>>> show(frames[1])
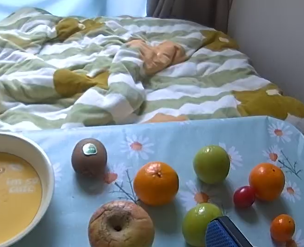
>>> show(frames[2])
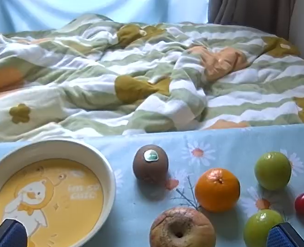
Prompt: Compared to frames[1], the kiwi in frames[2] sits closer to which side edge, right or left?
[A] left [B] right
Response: [B]

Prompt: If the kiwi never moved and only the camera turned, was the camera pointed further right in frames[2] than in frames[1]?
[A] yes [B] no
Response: [B]

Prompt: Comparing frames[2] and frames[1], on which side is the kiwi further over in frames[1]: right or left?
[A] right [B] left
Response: [B]

